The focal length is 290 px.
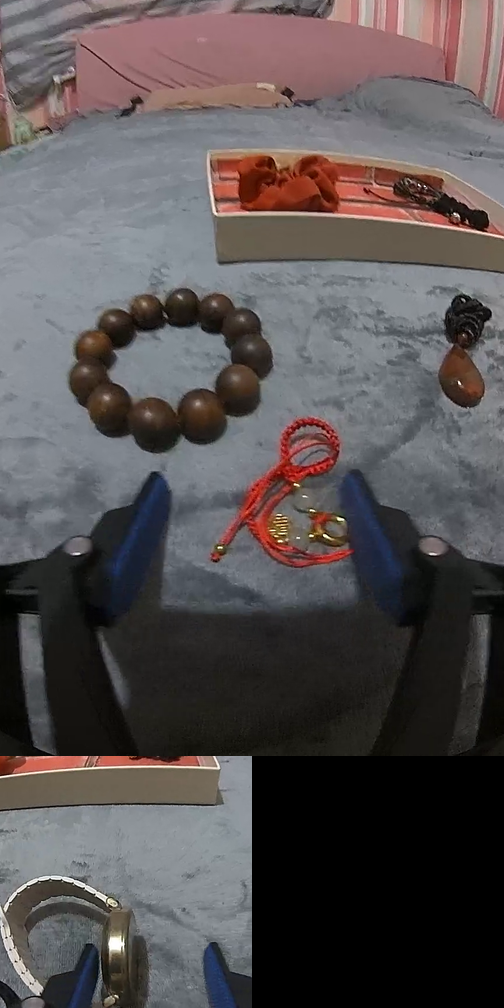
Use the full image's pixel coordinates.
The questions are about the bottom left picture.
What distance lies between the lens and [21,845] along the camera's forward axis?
20.4 cm

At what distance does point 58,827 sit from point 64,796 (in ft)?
0.11

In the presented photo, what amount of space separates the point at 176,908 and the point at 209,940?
2.7 centimetres

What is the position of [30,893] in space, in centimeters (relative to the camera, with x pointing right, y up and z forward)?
(-5.1, -0.6, 14.6)

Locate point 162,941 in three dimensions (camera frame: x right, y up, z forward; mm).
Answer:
(19, -31, 147)

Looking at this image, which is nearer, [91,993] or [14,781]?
[91,993]

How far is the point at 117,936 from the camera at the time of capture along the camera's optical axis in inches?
4.52

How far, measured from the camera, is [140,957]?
0.14 meters

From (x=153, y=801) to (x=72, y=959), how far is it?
147mm

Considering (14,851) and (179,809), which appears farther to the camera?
(179,809)

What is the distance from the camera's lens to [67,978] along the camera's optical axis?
0.300 ft

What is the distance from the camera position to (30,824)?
22.2 cm

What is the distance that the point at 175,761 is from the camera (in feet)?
0.96

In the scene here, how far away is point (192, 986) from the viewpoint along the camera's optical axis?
13.0 cm

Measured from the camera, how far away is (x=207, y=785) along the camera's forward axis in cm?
21.7

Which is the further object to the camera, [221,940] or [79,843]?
[79,843]

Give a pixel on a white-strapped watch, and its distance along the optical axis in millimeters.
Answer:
(120, 950), 111 millimeters

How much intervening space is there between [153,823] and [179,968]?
11.7 cm
